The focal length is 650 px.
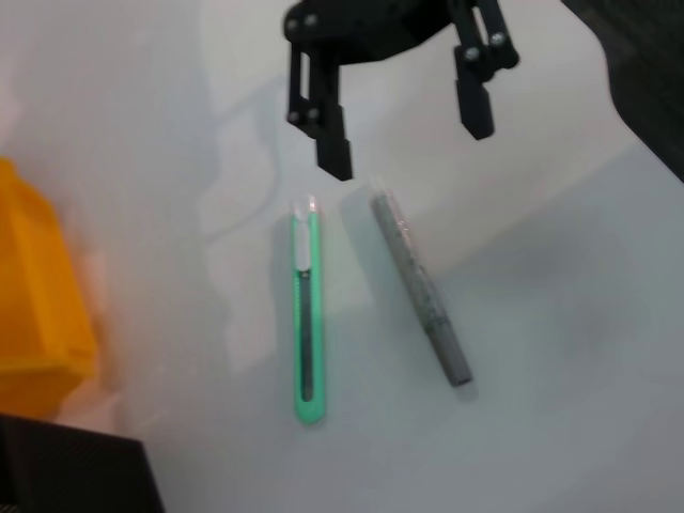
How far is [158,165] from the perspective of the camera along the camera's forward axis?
42.4cm

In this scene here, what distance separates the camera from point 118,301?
0.394 m

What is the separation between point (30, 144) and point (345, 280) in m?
0.257

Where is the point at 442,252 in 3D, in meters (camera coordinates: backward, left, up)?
(-0.352, -0.058, 0.003)

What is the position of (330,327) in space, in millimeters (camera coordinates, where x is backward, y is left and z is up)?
(-353, 2, -37)

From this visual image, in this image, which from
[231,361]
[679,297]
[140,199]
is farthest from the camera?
[140,199]

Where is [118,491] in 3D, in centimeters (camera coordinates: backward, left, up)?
(-30.9, 10.2, -10.9)

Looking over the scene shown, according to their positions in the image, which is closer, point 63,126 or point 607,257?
point 607,257

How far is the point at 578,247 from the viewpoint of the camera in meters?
0.334

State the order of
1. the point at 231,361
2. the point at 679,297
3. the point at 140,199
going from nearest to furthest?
the point at 679,297 < the point at 231,361 < the point at 140,199

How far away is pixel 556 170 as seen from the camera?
1.155ft

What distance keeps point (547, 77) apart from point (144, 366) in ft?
0.927

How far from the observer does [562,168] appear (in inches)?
13.85

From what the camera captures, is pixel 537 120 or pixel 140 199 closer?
pixel 537 120

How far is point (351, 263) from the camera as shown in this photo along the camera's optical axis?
36.3 cm

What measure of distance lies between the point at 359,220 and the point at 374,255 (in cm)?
2.4

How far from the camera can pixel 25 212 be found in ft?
1.201

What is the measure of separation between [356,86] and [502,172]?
0.110m

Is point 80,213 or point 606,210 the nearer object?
point 606,210

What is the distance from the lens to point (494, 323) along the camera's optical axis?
0.331m

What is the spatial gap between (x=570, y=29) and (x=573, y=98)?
0.155 feet

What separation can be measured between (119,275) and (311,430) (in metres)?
0.158

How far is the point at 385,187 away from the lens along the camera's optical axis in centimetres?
37.4
